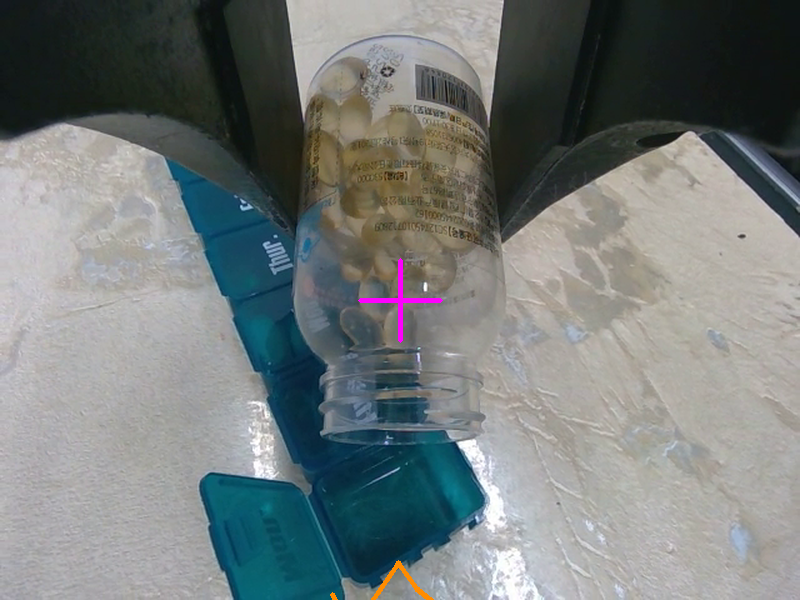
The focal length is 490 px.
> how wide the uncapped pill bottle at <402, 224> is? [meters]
0.05 m wide.
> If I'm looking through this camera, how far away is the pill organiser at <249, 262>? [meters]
The depth is 0.16 m.
